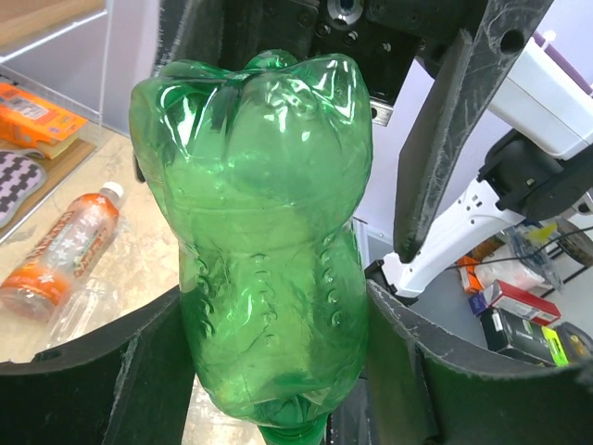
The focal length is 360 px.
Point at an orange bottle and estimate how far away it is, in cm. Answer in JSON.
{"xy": [60, 261], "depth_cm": 42.4}
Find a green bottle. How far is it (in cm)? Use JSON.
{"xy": [254, 155], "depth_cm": 7.6}
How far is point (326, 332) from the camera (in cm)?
10.0
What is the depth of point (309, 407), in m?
0.109
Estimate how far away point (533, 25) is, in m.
0.120
